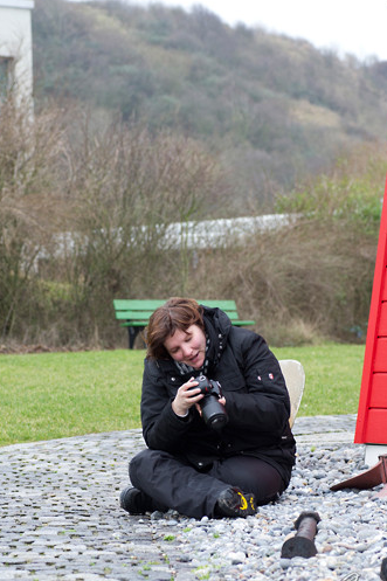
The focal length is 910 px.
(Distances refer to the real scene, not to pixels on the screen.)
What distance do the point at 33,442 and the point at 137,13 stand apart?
6964 centimetres

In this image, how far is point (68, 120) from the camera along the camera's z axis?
19.2 meters

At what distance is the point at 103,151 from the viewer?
18.0m

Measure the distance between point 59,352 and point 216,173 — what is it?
559 cm

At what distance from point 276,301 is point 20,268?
17.3ft

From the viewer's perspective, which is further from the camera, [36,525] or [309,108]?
[309,108]

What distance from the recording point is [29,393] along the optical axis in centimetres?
1009

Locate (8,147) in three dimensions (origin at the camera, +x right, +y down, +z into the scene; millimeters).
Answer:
(-3241, -2502, 15990)

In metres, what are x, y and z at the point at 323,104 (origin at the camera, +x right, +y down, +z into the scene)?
(9.68, -13.87, 68.49)

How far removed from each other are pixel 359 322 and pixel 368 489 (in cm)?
1552

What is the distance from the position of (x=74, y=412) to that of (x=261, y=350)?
4486 millimetres

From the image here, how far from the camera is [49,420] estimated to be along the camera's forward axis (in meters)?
8.31

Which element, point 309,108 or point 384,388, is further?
point 309,108

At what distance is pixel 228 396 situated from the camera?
4.44m

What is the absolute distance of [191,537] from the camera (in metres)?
4.10

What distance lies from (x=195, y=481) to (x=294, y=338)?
1333 cm

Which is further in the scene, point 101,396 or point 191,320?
point 101,396

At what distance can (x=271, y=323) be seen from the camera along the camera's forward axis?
1803 cm

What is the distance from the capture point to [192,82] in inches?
2396

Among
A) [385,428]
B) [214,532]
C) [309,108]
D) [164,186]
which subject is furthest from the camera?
[309,108]

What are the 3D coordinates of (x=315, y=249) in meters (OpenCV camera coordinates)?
(2.56, -0.86, 19.21)

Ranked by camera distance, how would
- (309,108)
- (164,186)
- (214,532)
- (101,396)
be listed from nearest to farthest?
(214,532) < (101,396) < (164,186) < (309,108)

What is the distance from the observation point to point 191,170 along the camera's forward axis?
1884cm
